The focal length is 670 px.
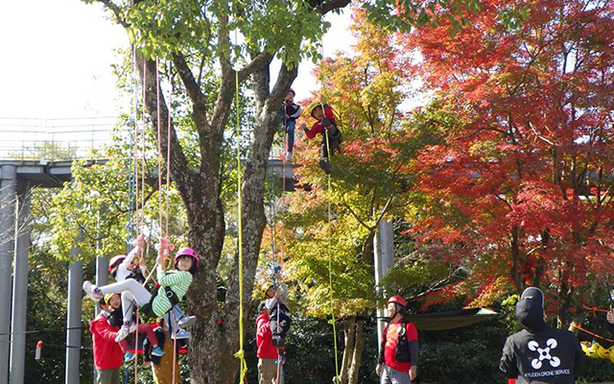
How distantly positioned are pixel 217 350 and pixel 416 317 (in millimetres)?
6356

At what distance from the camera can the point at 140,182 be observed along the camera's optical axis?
9859mm

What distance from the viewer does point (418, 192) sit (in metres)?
8.73

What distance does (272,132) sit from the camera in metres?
6.72

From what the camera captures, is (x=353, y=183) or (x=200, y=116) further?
(x=353, y=183)

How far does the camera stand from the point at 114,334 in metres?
5.58

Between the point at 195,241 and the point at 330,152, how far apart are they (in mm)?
2498

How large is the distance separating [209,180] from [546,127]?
4311 millimetres

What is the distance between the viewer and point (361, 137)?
9.34 meters

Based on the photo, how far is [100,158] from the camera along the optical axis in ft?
35.8

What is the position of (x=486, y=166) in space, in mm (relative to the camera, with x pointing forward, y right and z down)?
(8336, 2247, -318)

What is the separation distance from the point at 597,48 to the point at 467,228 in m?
2.71

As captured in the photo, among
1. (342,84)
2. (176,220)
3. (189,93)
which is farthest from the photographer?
(176,220)

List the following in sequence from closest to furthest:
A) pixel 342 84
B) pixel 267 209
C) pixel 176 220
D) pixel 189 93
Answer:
pixel 189 93 → pixel 342 84 → pixel 267 209 → pixel 176 220

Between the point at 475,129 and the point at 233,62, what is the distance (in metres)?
3.45

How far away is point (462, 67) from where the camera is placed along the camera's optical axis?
27.8 feet

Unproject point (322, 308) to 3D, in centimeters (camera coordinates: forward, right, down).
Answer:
(916, 22, 160)

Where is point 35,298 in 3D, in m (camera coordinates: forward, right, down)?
(15.98, -6.49, 2.54)

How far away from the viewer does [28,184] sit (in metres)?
13.4

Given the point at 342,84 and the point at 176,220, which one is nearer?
the point at 342,84

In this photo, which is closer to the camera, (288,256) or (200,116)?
(200,116)

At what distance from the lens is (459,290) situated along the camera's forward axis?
29.3 feet

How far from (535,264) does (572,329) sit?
0.98m
